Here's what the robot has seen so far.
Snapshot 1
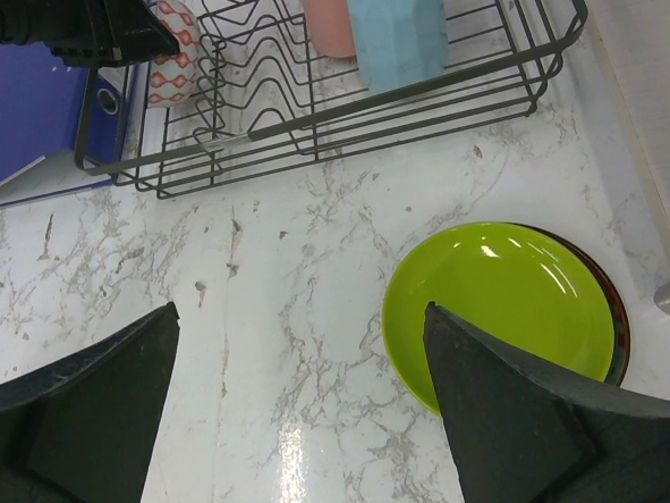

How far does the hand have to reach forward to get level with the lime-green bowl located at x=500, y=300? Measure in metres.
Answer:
0.106
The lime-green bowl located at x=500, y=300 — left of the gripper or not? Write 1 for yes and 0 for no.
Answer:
0
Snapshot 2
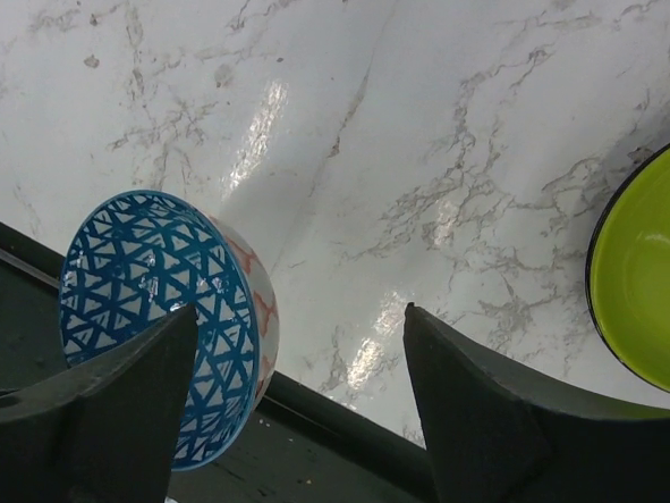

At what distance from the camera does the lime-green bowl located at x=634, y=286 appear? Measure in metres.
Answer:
0.247
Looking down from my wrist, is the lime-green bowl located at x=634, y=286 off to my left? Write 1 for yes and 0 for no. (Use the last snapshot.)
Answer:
0
